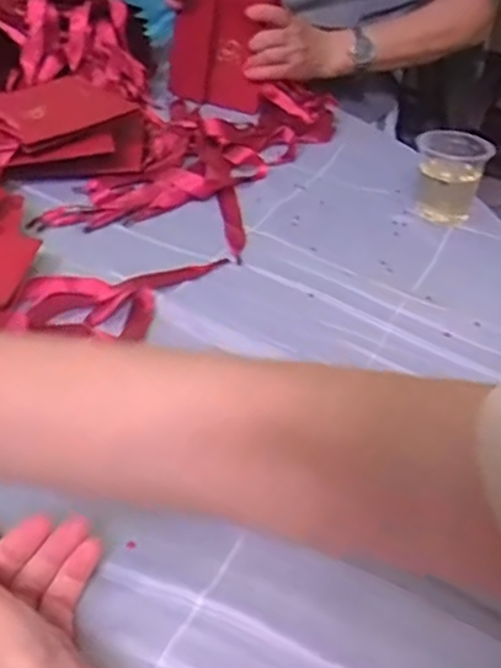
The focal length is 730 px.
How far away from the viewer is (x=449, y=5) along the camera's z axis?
0.986m

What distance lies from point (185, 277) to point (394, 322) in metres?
0.174

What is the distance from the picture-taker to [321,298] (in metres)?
0.590

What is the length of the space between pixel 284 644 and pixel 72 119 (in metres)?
0.580

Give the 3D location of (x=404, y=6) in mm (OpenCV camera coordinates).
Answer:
(220, -468, 1023)

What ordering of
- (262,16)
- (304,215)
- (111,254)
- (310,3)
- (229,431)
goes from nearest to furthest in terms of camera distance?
1. (229,431)
2. (111,254)
3. (304,215)
4. (262,16)
5. (310,3)

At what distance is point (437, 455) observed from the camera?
0.845 ft

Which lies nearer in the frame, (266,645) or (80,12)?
(266,645)

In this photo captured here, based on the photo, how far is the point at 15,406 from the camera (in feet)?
0.923

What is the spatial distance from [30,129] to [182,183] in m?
0.163

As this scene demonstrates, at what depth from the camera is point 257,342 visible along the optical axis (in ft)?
1.794

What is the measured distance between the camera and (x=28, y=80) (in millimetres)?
921

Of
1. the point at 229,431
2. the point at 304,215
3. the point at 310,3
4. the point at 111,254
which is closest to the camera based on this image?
the point at 229,431

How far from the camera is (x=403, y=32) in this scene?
100.1 cm

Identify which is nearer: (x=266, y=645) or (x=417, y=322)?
(x=266, y=645)

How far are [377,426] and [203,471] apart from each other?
0.226 feet

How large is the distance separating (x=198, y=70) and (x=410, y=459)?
77.2cm

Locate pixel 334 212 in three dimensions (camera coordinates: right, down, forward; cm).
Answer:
(8.5, -12.3, 73.6)

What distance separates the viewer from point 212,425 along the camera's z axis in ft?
0.909

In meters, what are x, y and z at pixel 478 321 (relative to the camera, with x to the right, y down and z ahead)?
(0.183, -0.010, 0.584)

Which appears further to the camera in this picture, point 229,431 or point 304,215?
point 304,215

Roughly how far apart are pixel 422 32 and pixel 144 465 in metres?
0.907

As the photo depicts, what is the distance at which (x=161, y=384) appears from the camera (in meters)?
0.280
